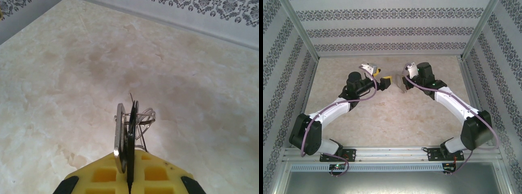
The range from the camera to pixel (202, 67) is 37.3 cm.
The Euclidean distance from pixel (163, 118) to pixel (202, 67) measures 16.2 cm.
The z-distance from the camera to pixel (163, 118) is 32.4 cm.
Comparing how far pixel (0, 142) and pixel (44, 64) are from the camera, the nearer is pixel (0, 142).
